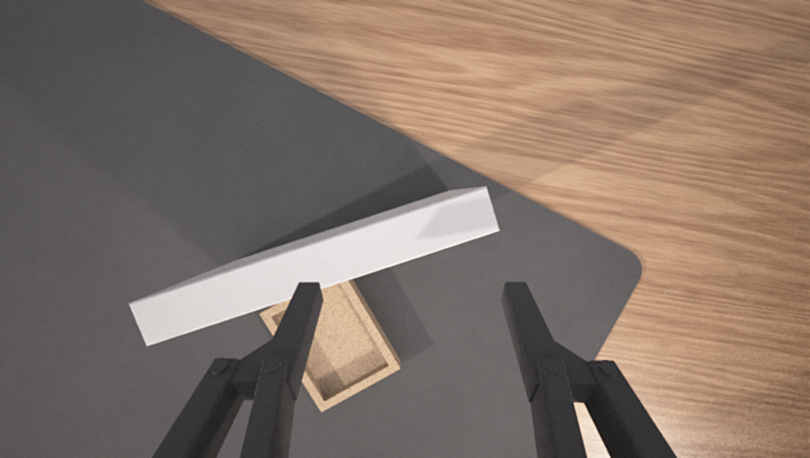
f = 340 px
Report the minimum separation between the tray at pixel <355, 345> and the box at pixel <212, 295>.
about 7 mm
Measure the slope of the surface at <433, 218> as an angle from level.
about 0 degrees
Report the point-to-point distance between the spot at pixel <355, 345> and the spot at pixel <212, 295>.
about 129 mm
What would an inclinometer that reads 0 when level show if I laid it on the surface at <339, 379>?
about 0 degrees
